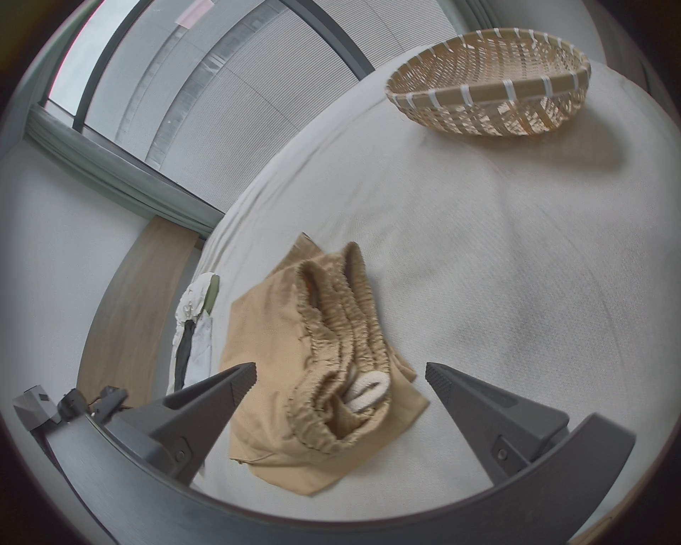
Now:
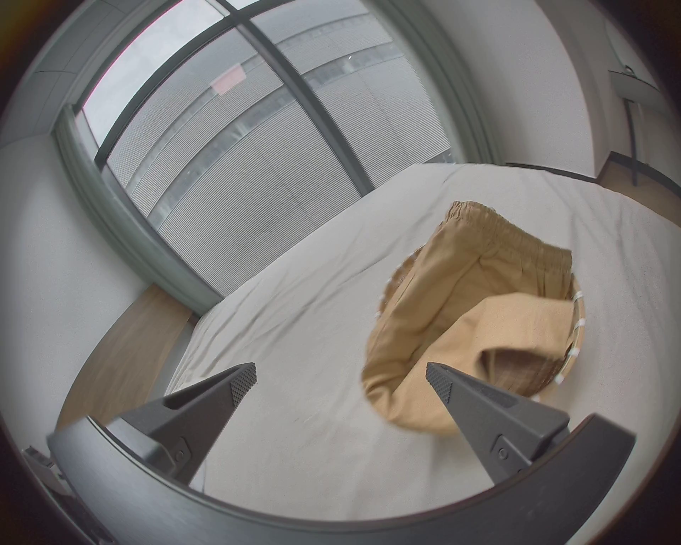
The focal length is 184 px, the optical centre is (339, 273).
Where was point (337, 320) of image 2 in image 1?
[345, 150]
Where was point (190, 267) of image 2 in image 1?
[189, 189]
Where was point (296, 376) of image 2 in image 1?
[303, 208]
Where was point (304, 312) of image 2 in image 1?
[309, 164]
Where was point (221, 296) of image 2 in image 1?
[223, 212]
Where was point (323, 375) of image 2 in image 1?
[334, 190]
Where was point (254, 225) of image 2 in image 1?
[249, 128]
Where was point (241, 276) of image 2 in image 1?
[243, 186]
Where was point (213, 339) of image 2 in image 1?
[219, 242]
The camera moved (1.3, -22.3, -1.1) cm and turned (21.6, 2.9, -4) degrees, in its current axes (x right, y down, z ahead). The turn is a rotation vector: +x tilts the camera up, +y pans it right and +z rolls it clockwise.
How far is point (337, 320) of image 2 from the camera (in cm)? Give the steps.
In image 1: (345, 150)
Lens distortion: too large to triangulate
Depth by eye ~ 42.4 cm
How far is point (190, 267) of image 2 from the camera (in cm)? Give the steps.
In image 1: (189, 189)
Lens distortion: too large to triangulate
Depth by eye ~ 114.3 cm
